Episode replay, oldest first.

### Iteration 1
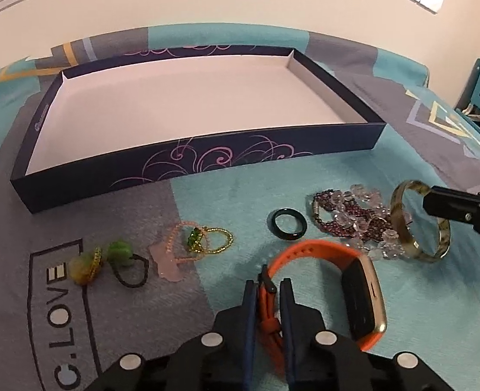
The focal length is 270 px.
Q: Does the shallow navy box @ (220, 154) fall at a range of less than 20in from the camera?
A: Yes.
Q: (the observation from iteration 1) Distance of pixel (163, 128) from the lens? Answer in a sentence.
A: The depth of pixel (163, 128) is 8.2in.

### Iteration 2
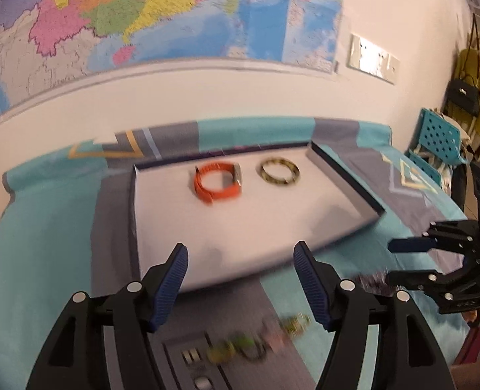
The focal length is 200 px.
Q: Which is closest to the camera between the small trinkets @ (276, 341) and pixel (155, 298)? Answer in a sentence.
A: Measured from the camera, the closer of the small trinkets @ (276, 341) and pixel (155, 298) is pixel (155, 298).
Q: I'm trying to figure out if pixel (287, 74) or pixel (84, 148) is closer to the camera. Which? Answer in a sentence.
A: Comparing how far pixel (287, 74) and pixel (84, 148) are from the camera, the nearer is pixel (84, 148).
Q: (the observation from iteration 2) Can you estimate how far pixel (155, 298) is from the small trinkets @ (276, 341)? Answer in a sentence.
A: The distance from the small trinkets @ (276, 341) to pixel (155, 298) is 4.9in.
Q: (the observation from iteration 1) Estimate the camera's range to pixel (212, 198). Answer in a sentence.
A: The image puts pixel (212, 198) at a depth of 6.6in.
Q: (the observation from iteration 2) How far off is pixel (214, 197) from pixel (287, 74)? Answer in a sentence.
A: From pixel (287, 74) to pixel (214, 197) it is 10.9in.
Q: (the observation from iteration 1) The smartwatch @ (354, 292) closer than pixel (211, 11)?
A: Yes.
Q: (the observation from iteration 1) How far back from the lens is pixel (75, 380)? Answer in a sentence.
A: The range from the camera to pixel (75, 380) is 3.3in.
